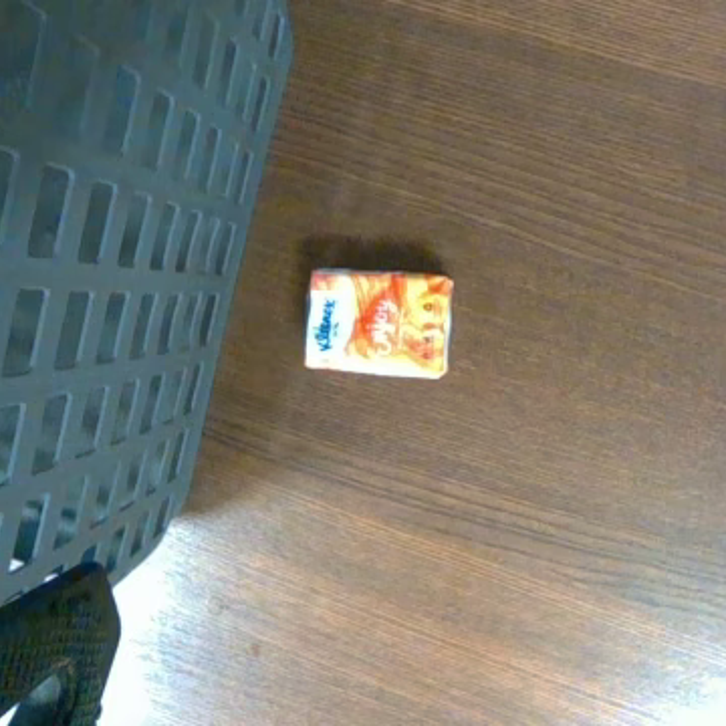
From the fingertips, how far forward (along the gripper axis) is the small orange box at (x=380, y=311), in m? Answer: 0.248
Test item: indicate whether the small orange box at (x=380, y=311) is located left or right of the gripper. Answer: left
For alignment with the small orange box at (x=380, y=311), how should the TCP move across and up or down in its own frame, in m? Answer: left 0.032 / down 0.054
